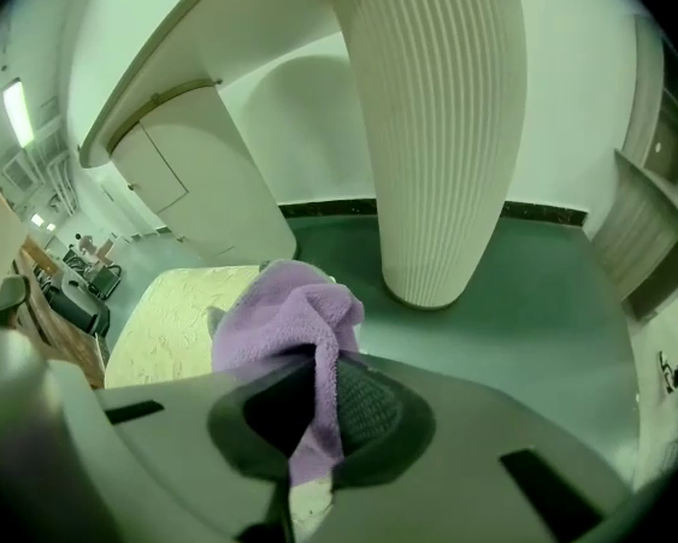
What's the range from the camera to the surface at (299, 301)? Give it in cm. 10.8 centimetres
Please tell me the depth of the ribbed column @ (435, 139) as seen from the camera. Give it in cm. 19.0 centimetres
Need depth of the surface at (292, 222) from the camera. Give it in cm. 98.0 centimetres
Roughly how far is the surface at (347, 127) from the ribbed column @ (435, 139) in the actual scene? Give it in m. 0.536 metres
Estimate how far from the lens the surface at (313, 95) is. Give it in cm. 48.6 centimetres
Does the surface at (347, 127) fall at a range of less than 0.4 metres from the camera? no
